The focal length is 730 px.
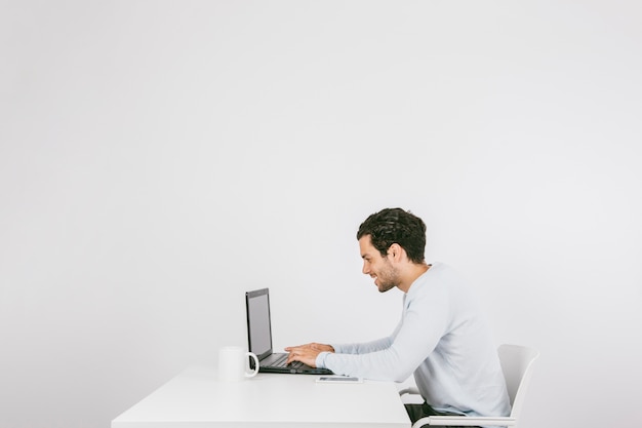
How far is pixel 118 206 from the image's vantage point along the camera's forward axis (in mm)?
4207

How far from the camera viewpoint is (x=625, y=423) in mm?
4027

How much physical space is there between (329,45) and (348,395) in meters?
2.49

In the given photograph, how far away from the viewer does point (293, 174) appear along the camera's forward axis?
164 inches

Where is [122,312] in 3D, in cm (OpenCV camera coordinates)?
(-113, 56, 418)

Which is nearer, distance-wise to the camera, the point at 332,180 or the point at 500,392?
the point at 500,392

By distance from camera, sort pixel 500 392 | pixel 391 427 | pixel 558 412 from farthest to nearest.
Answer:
1. pixel 558 412
2. pixel 500 392
3. pixel 391 427

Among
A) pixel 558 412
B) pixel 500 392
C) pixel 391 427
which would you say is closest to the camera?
pixel 391 427

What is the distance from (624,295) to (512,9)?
1722 millimetres

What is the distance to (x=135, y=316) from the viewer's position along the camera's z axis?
13.7 feet

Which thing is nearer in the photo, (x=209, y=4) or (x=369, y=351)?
(x=369, y=351)

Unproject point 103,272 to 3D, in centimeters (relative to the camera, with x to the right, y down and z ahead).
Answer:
(-125, 33, 420)

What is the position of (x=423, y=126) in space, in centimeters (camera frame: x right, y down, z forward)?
(58, -50, 416)

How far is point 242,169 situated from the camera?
13.7ft

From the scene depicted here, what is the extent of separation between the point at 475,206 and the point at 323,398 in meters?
2.15

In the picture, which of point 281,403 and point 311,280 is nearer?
point 281,403

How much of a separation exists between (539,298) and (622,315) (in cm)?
46

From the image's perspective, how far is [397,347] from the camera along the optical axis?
2.51m

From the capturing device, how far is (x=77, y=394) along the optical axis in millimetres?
4199

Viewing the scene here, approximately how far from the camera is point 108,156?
167 inches

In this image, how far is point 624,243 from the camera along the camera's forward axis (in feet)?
13.3

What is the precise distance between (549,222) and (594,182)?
34 centimetres

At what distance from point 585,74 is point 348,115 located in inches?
53.5
